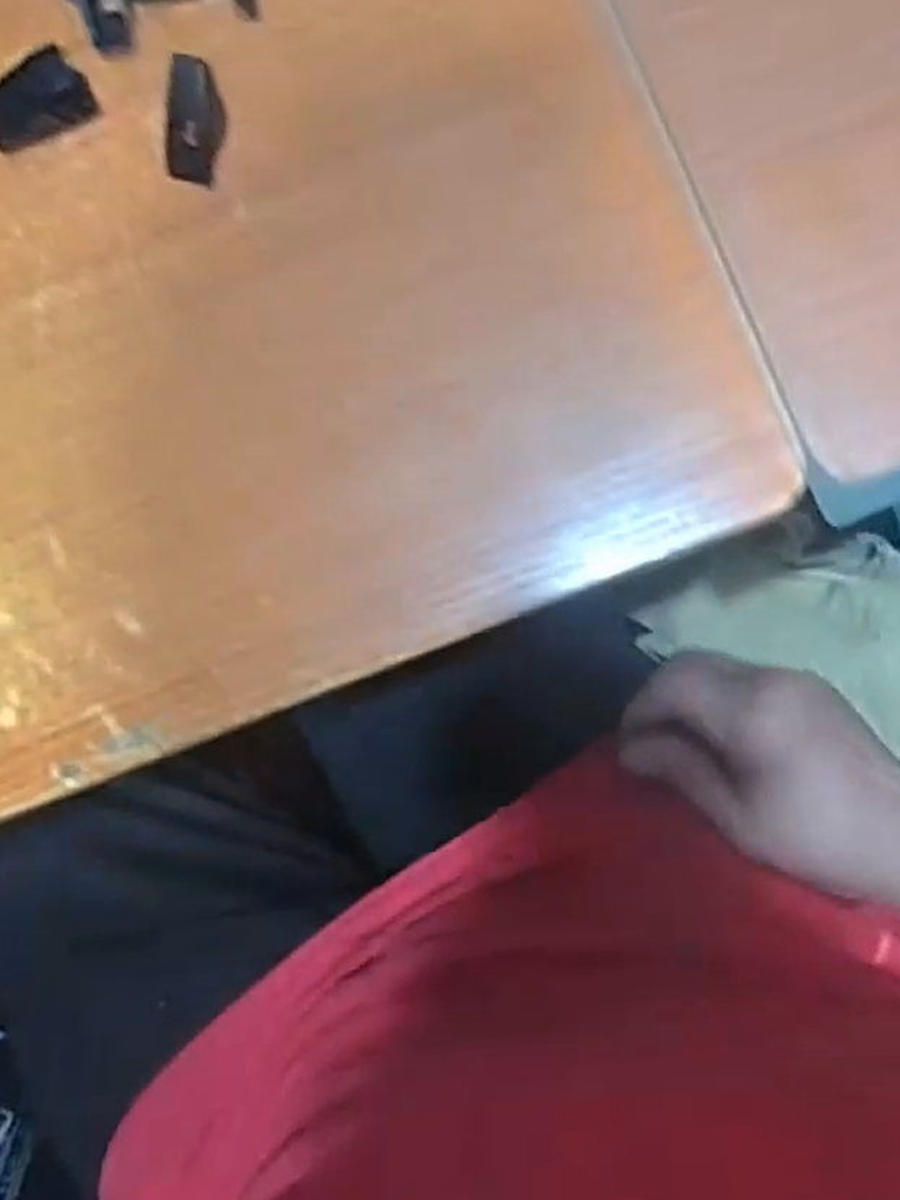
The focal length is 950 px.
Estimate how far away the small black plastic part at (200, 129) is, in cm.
35.3
